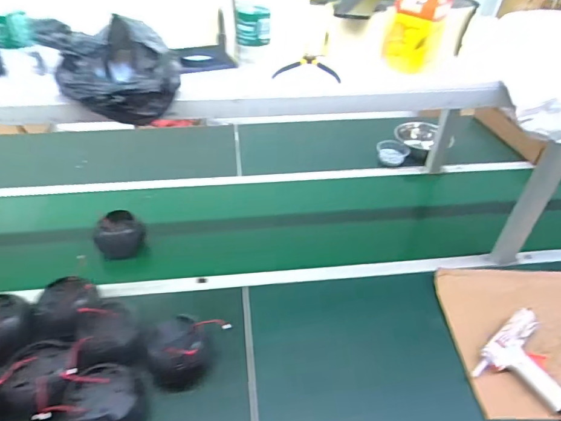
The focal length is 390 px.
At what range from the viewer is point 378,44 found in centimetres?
75.3

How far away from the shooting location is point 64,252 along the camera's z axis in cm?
111.6

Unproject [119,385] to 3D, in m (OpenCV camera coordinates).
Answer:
(-0.286, 0.310, 0.700)

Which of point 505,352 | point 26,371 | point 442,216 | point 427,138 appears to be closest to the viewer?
point 26,371

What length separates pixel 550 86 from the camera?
2.297 ft

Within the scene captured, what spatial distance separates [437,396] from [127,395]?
0.608m

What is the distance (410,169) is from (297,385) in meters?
0.793

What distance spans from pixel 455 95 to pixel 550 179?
0.318 meters

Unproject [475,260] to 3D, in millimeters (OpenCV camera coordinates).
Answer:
(528, 135, 1075)

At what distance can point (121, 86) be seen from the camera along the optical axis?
0.615 meters

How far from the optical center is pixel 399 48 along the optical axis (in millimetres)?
747

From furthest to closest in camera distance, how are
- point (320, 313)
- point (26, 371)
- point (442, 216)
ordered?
point (442, 216)
point (320, 313)
point (26, 371)

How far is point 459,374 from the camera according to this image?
31.69 inches

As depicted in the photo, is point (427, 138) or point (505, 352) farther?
point (427, 138)

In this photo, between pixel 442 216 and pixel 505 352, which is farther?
pixel 442 216

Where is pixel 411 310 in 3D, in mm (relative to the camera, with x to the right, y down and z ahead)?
(294, 224, 888)

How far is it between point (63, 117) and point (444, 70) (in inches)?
29.76

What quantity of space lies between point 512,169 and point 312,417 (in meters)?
0.973

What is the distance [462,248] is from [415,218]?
0.213m

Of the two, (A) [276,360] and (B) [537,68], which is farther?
(A) [276,360]

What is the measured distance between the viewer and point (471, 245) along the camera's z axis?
5.003 ft

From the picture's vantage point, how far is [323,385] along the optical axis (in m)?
1.025

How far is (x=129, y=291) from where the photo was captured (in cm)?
93.5
